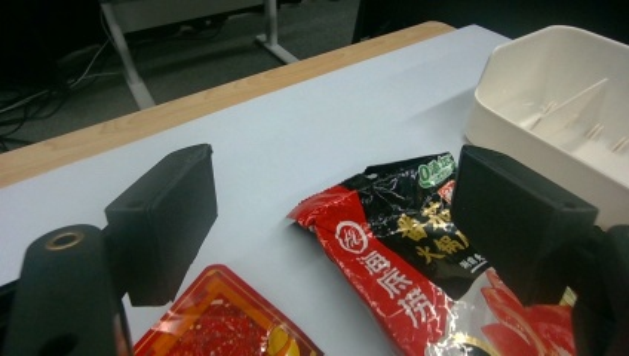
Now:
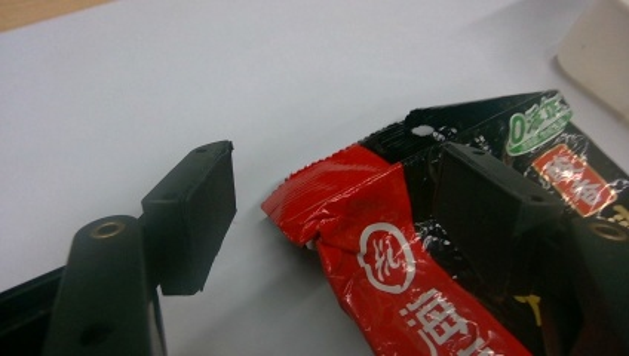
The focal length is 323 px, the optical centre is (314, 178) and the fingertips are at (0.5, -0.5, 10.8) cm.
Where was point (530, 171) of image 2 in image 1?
[434, 196]
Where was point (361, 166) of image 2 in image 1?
[337, 194]
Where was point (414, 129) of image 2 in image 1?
[368, 175]
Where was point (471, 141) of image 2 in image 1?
[398, 180]
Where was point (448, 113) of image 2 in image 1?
[386, 166]
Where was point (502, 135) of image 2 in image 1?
[416, 176]
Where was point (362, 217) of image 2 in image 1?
[337, 217]
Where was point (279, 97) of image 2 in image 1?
[294, 164]
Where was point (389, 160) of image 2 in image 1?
[351, 190]
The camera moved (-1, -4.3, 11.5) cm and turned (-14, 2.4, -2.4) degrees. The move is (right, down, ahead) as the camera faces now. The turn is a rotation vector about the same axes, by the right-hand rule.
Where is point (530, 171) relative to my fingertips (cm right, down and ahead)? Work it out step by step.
Match in image 1: (434, 196)
Lens distortion: small
Without the rotation = (434, 196) rotated by (14, -2.4, 2.4) degrees = (421, 121)
Disparity in x = 421 - 530 = -109 px
Pixels from centre = 421 - 314 = 107 px
Depth = (focal length * move right - pixels from centre * move ahead) / disparity = (323 * (-1) - 107 * 11.5) / (-109) = (-323 - 1230.5) / (-109) = -1553.5 / (-109) = 14.3 cm
Right of the camera = (x - centre x) * depth / focal length = (530 - 314) * 14.3 / 323 = 9.6 cm
Down from the camera = (y - centre y) * depth / focal length = (171 - 178) * 14.3 / 323 = -0.3 cm
From the fingertips = (right, down, depth) - fingertips = (9.6, -0.3, 14.3) - (0.5, -0.5, 10.8) = (9.1, 0.2, 3.5) cm
If I closed now, would that point be between the fingertips? no
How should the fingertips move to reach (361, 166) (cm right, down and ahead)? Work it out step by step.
Match in image 1: (337, 194)
Lens distortion: small
Without the rotation = (337, 194) rotated by (14, -2.4, 2.4) degrees = (325, 115)
Disparity in y = 115 - 166 = -51 px
Pixels from centre = 115 - 178 = -63 px
Depth = (focal length * move down - pixels from centre * move ahead) / disparity = (323 * (-4.3) - (-63) * 11.5) / (-51) = (-1388.9 - (-724.5)) / (-51) = -664.4 / (-51) = 13.0 cm
Right of the camera = (x - centre x) * depth / focal length = (361 - 314) * 13.0 / 323 = 1.9 cm
Down from the camera = (y - centre y) * depth / focal length = (166 - 178) * 13.0 / 323 = -0.5 cm
From the fingertips = (right, down, depth) - fingertips = (1.9, -0.5, 13.0) - (0.5, -0.5, 10.8) = (1.4, 0.0, 2.2) cm
If I closed now, would that point be between the fingertips? no
